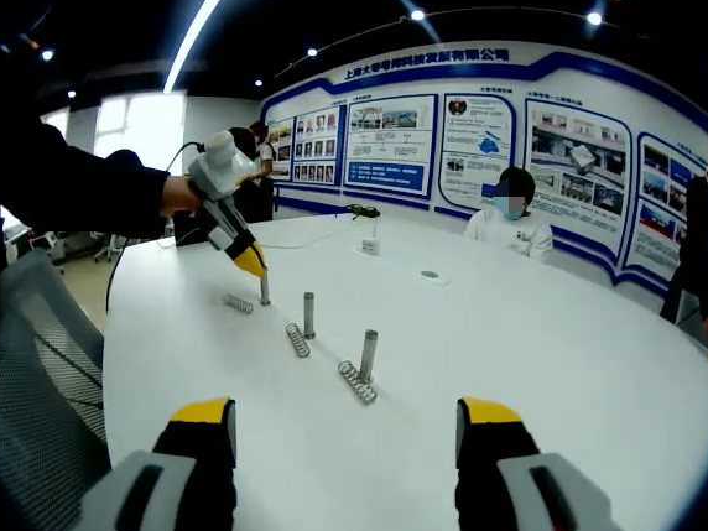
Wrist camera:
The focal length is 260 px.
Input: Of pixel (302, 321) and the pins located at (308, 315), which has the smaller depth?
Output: The pins located at (308, 315)
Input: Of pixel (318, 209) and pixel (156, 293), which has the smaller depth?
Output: Pixel (156, 293)
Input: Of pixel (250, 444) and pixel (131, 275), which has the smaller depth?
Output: Pixel (250, 444)
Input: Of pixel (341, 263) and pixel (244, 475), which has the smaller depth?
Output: Pixel (244, 475)
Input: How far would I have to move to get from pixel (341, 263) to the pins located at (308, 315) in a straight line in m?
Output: 0.286m
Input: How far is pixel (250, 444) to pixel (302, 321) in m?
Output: 0.195m
